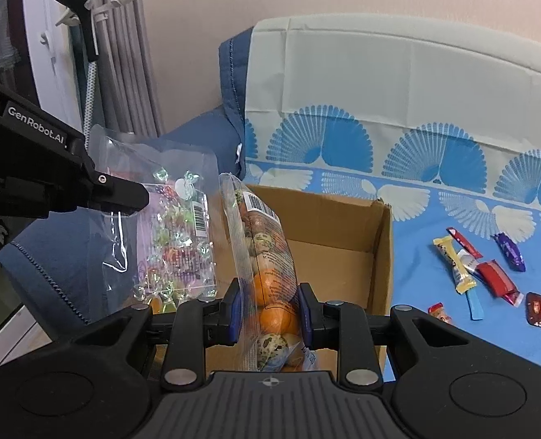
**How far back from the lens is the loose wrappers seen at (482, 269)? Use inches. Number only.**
18.2

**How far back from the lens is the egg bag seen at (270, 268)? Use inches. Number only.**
5.3

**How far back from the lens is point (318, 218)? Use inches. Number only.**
20.3

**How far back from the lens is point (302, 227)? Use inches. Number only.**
21.2

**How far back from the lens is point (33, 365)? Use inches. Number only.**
1.9

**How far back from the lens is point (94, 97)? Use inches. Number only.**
30.5

